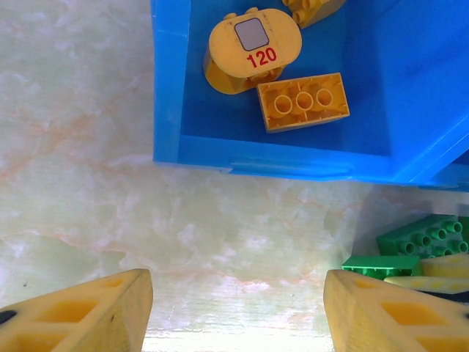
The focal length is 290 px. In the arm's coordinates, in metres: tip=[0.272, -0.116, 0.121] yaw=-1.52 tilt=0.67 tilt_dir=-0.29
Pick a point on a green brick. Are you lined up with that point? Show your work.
Green brick: at (434, 236)
Where the gripper would land if lowered straight down: (198, 235)
Offset right in the image ≈ 0.178 m
Offset up in the image ≈ -0.001 m
Image right, in the arm's axes = (cos(yaw), sin(yaw)) = (cos(-1.52), sin(-1.52)) = (0.051, -0.999)
Image up, in the arm's axes = (-sin(yaw), cos(yaw)) = (0.999, 0.051)
Move = offset right × image right + offset up × image up = 0.178 × (0.051, -0.999) + (-0.001) × (0.999, 0.051) = (0.008, -0.178) m
New position = tip + move = (0.272, -0.116) + (0.008, -0.178) = (0.280, -0.294) m
Distance to move = √(0.008² + (-0.178)²) = 0.178 m
Lined up (within 0.02 m)? 0.178 ≥ 0.02, so no
